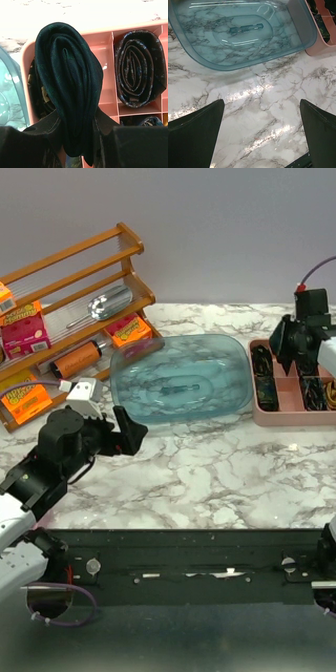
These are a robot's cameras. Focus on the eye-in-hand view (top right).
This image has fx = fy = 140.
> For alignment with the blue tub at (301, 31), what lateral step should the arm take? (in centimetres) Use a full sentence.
Taken left-right from the claw, the blue tub at (301, 31) is located 12.1 cm right.
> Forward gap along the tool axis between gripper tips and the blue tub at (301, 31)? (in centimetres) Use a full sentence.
The remaining forward travel before the fingers are even with the blue tub at (301, 31) is 34.9 cm.
